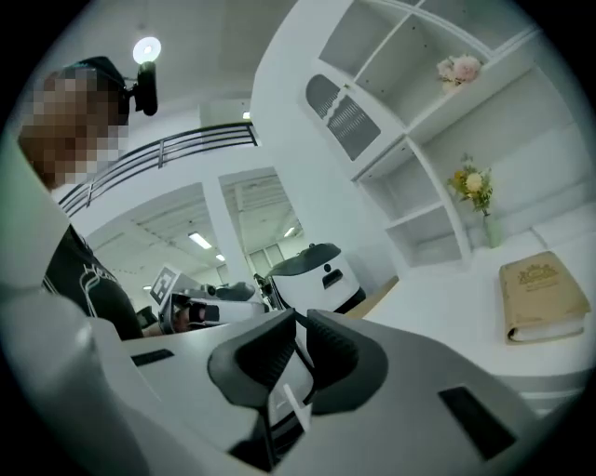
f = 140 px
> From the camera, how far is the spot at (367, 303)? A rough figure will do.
The spot at (367, 303) sits 0.68 meters from the camera.
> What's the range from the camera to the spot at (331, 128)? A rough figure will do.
The spot at (331, 128) has a depth from the camera of 0.59 meters.
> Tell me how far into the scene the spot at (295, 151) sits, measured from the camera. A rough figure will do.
From the viewpoint of this photo, the spot at (295, 151) is 1.40 meters away.
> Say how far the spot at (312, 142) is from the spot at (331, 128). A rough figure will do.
Measured in 3D, the distance from the spot at (312, 142) to the spot at (331, 128) is 0.63 meters.
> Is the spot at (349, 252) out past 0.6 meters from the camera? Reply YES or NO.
YES.
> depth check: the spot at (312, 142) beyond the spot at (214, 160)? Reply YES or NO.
NO.
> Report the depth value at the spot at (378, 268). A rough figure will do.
The distance between the lens and the spot at (378, 268) is 0.99 meters.
